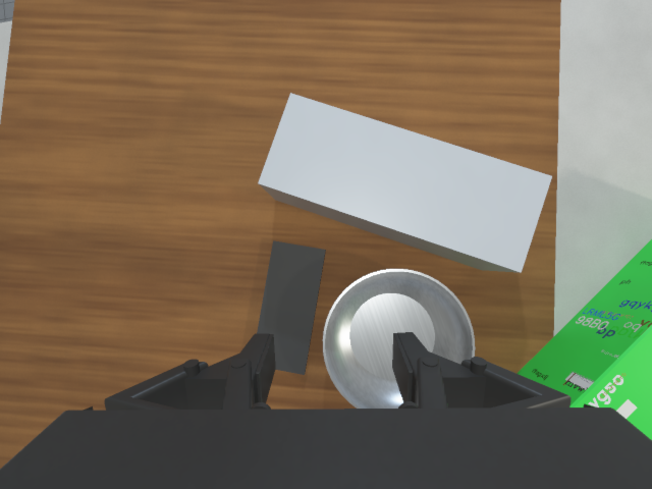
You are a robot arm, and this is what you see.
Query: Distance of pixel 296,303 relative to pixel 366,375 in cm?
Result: approximately 6.0 cm
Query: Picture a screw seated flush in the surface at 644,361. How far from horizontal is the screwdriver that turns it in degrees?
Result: approximately 90°
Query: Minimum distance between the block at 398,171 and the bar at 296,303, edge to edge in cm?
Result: approximately 1.9 cm
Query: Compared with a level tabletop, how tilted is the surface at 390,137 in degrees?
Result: approximately 0°
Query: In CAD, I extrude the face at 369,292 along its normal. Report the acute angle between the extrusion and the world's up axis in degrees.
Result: approximately 31°
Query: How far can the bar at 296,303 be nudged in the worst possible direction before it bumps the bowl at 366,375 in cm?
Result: approximately 1.2 cm
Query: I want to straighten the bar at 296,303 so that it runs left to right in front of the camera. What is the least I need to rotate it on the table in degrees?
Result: approximately 80°
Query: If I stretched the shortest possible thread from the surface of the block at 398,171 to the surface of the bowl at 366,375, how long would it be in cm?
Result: approximately 1.5 cm
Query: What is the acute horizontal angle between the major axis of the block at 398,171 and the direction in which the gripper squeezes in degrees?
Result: approximately 20°
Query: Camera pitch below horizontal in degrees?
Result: approximately 86°
